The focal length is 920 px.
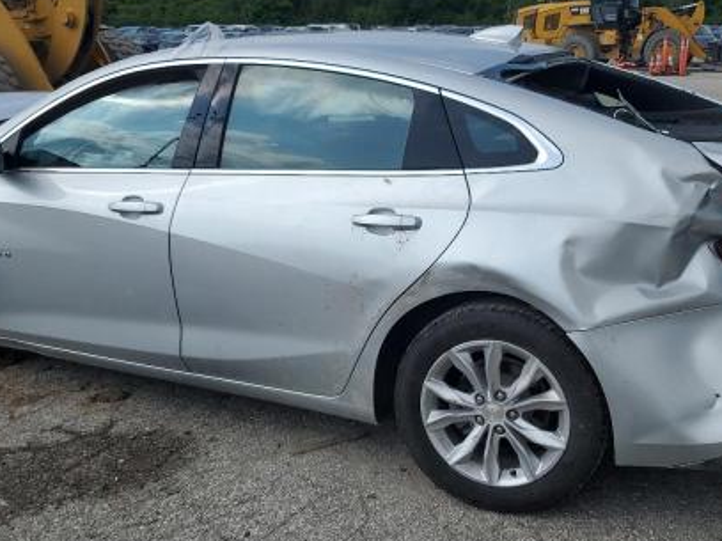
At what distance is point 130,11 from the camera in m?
75.7

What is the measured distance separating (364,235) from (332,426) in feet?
3.45

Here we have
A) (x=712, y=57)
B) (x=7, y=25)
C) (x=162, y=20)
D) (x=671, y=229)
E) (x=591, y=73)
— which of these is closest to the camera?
(x=671, y=229)

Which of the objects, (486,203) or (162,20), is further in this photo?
(162,20)

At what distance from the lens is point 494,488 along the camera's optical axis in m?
3.09

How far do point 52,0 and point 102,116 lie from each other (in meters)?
7.54

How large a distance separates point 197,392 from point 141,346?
0.52 metres

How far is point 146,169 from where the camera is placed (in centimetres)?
371

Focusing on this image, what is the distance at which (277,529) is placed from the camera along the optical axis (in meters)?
3.11

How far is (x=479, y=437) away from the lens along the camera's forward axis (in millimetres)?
3104

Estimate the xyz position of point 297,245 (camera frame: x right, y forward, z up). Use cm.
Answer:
(-23, 328, 9)

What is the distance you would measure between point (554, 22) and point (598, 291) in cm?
2776

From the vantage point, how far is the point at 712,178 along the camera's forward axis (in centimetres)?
278

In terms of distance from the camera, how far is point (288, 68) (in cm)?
353

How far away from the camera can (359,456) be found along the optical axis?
3604 mm

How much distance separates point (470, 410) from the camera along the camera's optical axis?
309cm

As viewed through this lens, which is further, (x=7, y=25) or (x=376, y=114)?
(x=7, y=25)

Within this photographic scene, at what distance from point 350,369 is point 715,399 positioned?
1.24 meters

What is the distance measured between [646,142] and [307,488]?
1.69m

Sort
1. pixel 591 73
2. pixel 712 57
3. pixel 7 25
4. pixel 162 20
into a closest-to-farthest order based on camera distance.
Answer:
pixel 591 73
pixel 7 25
pixel 712 57
pixel 162 20

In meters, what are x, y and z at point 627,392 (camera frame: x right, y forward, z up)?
(0.81, 2.80, -0.37)

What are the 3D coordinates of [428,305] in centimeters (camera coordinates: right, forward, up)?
(23, 315, -12)

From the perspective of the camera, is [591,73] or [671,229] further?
[591,73]
